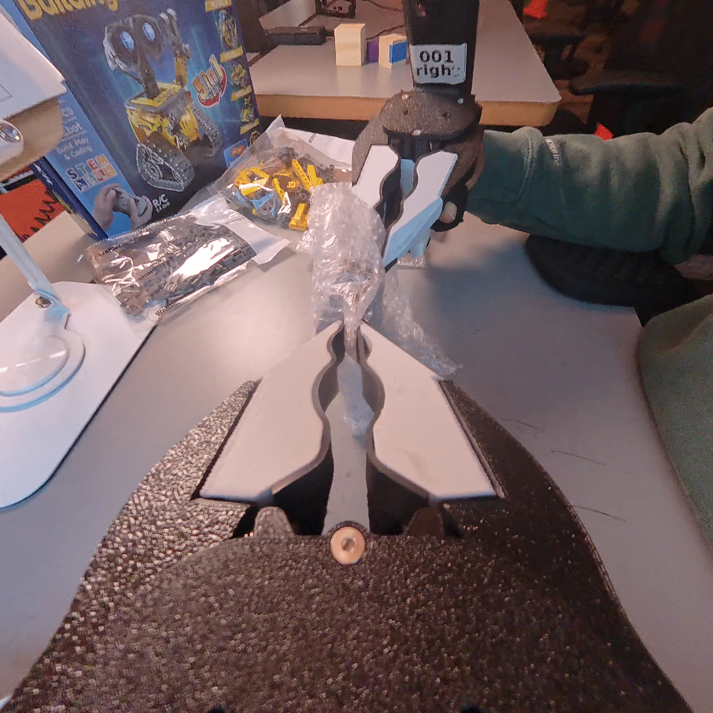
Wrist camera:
does point (444,430) sit further than 1.5 inches away from the lens
Return a boolean.
True
does point (402,411) sit further than 1 inch away from the lens
Return a boolean.
True
does point (591,489) sit further than 20 inches away from the lens
Return a boolean.
False
does point (195,505) sit further than 1 inch away from the lens
Return a boolean.
True
does point (666,566) sit further than 15 inches away from the lens
Return a boolean.
False
does point (356,420) sit further than 6 inches away from the lens
Return a boolean.
True
How far away from the viewer does point (162,453) sit in inches? Tell me briefly.
Around 9.6 inches.
